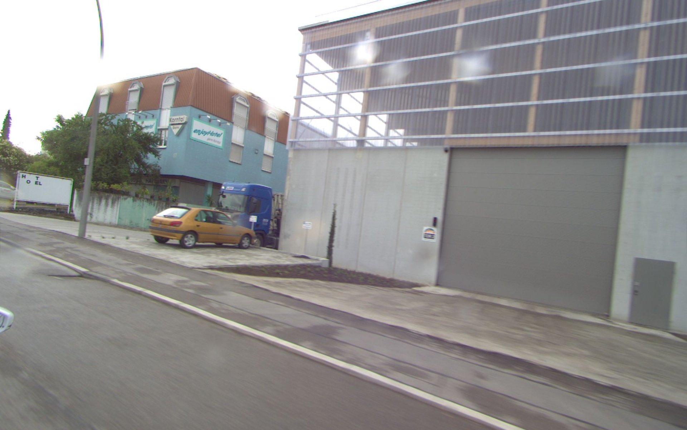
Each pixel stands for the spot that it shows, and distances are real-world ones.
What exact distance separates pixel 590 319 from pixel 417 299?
6.32 metres

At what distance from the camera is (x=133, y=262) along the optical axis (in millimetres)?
8509

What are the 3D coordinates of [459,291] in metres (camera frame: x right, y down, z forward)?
(4.87, 2.76, 15.05)

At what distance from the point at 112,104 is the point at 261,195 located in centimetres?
2160

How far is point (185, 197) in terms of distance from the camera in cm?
2891

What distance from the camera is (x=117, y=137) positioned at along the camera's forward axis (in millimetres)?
22549

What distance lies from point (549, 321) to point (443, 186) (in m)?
6.80

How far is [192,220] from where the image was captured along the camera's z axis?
11.9m

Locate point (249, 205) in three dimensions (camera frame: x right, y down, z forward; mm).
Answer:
(-5066, -973, 18629)

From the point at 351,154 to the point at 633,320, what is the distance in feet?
42.8

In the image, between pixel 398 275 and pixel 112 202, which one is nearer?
pixel 398 275

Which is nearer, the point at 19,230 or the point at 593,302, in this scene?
the point at 19,230

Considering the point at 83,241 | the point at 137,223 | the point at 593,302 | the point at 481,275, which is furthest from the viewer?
the point at 137,223

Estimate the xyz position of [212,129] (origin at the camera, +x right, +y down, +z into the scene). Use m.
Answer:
(-10.09, -6.93, 26.85)

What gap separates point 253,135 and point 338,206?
1575 cm

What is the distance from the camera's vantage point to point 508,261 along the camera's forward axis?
47.3 ft

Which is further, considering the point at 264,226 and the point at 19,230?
the point at 264,226

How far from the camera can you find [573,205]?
13446 mm

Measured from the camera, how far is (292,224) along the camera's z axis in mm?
19744

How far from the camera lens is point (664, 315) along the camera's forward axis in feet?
38.3

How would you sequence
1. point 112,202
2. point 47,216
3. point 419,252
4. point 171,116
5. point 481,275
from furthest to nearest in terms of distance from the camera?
point 171,116, point 112,202, point 47,216, point 419,252, point 481,275

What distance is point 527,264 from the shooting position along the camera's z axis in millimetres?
14105

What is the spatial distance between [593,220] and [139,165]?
1025 inches
